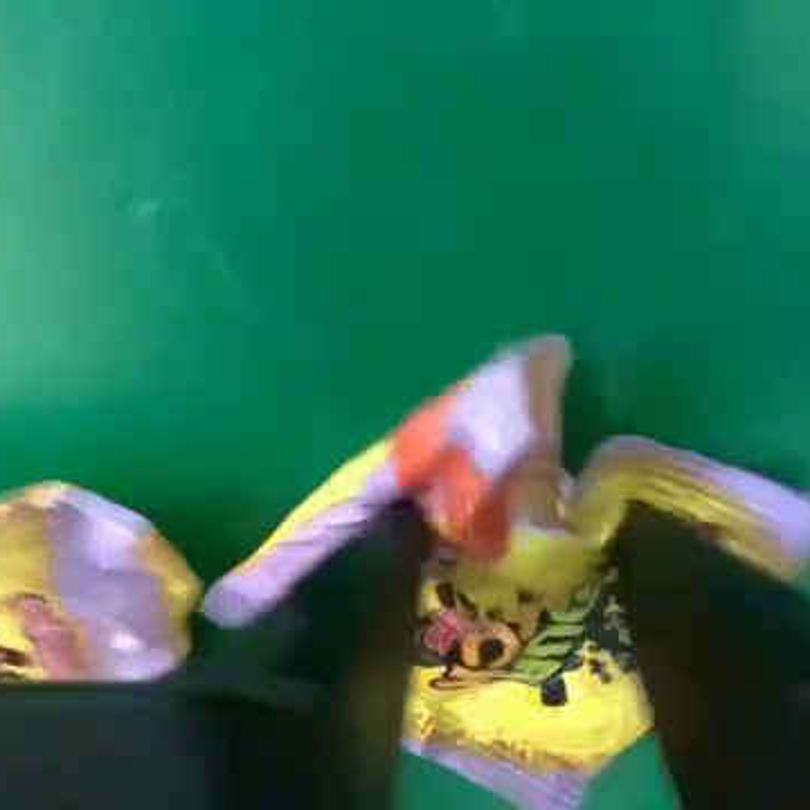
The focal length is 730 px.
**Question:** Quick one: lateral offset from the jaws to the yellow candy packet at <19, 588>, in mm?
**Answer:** 77 mm left.

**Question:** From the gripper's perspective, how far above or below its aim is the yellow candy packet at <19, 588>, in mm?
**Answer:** 7 mm down.

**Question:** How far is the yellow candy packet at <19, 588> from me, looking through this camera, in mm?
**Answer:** 108 mm.

